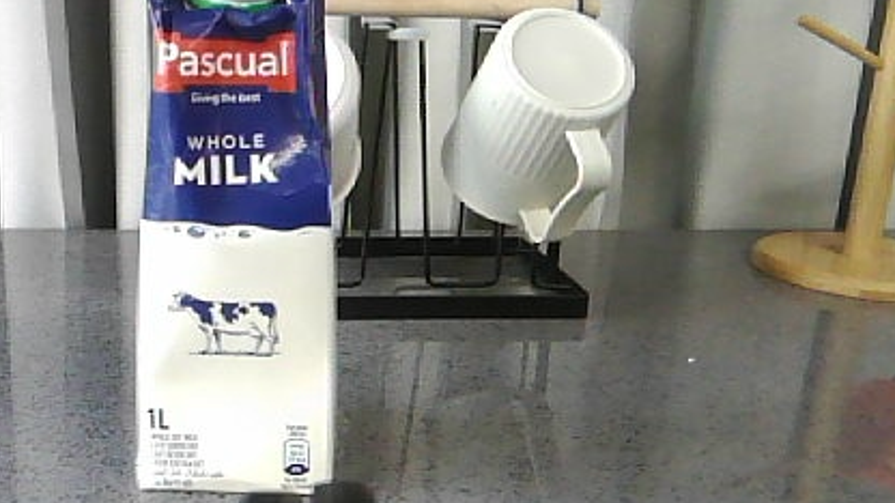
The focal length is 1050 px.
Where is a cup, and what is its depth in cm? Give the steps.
Pixel: (526, 151)
Edge pixels: (497, 219), (595, 23)
Span in the image = √((595 - 497)² + (219 - 23)²) = 219 px
Physical span ≈ 11.7 cm
Depth = focal length × physical span / span in the image = 1050 × 11.7 / 219 = 56.1 cm
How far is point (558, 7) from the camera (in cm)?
60.4
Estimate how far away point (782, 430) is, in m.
0.48
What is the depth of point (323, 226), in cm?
36.4
